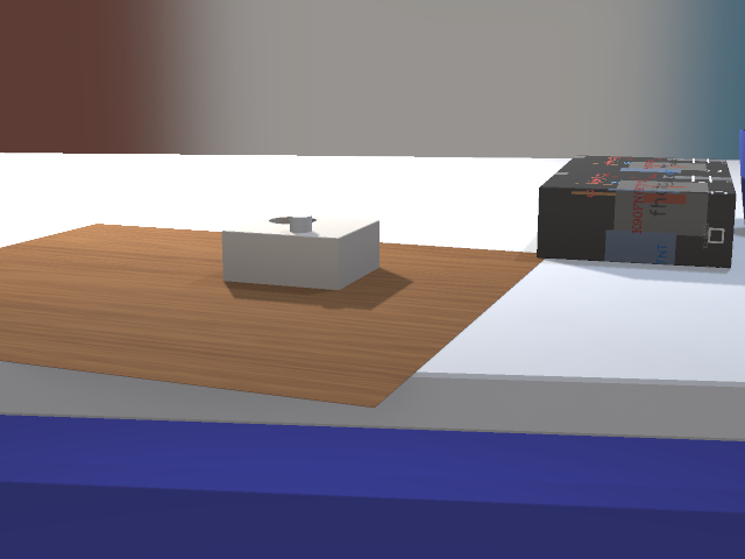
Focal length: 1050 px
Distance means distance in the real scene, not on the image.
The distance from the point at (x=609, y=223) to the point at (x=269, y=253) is 25.6 centimeters.
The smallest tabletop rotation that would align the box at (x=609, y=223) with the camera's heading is 17°.
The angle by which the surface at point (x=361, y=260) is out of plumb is 0°.
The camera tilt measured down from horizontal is 12°.
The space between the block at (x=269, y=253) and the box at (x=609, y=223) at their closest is 12.5 centimeters.
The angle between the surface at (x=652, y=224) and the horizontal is 90°.
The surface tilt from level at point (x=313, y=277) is 90°.
